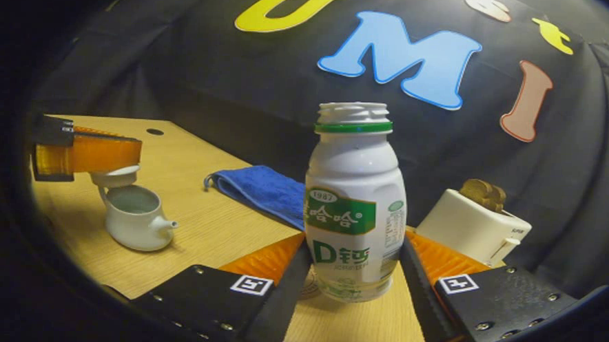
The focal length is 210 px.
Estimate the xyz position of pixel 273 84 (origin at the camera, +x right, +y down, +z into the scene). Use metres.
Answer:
(-0.092, -0.257, 0.504)

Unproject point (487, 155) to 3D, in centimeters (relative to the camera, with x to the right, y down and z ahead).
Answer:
(46.1, -4.2, 37.4)

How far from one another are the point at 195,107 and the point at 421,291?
0.78 meters

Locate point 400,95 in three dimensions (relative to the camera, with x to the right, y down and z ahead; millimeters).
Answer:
(214, -199, 411)

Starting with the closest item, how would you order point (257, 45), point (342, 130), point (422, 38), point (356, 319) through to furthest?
point (342, 130), point (356, 319), point (422, 38), point (257, 45)

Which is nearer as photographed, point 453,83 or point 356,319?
point 356,319

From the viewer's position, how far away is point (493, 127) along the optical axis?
34.7 cm

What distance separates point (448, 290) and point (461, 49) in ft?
1.93

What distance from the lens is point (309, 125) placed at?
0.50 metres

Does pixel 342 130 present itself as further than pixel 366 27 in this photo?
No

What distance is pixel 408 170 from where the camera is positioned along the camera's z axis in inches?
17.92

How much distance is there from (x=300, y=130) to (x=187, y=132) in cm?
42.3

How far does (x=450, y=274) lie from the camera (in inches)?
2.76

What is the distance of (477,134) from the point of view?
37.2 centimetres

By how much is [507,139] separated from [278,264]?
60.9 centimetres

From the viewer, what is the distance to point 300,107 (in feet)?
1.62

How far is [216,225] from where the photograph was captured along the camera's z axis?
26.6 centimetres

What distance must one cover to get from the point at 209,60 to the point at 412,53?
63.6 cm

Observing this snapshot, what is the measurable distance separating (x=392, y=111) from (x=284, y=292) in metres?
0.46

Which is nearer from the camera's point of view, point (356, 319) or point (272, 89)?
point (356, 319)

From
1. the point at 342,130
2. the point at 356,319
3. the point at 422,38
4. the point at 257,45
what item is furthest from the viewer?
the point at 257,45

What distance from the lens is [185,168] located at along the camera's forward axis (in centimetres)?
38.7

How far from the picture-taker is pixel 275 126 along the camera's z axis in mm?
530
